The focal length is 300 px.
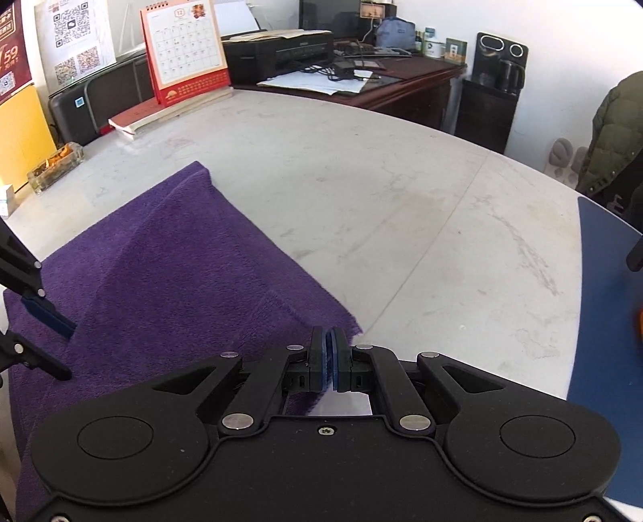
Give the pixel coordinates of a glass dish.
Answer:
(56, 166)

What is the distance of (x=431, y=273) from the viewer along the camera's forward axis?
0.744ft

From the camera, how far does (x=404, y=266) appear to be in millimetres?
233

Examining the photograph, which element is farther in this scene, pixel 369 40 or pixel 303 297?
pixel 369 40

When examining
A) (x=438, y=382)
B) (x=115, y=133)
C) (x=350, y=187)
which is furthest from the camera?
(x=115, y=133)

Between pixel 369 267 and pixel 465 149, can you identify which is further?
pixel 465 149

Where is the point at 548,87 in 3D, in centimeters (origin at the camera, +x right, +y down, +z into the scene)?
(122.0, -94.8, 108.8)

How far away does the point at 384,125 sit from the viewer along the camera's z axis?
1.433ft

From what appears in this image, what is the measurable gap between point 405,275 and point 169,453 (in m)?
0.21

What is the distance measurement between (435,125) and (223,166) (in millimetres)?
1508

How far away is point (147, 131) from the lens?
490 mm

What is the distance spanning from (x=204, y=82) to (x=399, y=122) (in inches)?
16.74

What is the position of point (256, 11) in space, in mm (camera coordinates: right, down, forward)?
(-278, -1015, 886)

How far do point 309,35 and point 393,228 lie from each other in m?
0.86

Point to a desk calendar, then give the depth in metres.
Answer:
(185, 48), 0.464 metres

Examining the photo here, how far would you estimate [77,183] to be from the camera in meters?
0.38

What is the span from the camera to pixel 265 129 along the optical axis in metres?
0.43

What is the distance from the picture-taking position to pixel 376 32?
137.7cm

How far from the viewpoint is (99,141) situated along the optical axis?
0.52m
